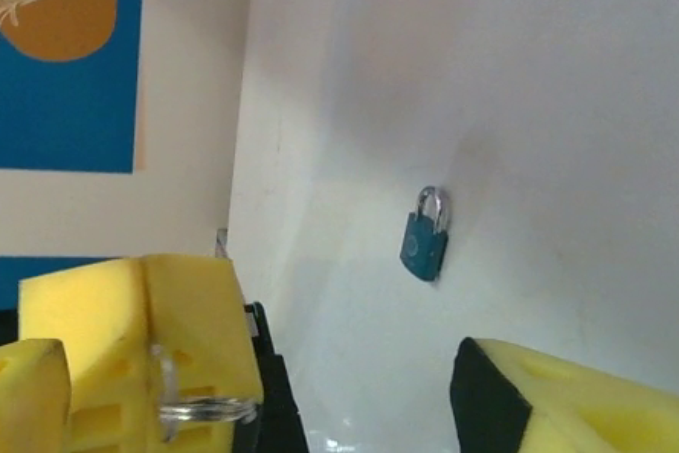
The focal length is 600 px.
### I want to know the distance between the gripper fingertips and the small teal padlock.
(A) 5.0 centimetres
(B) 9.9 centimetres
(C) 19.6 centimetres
C

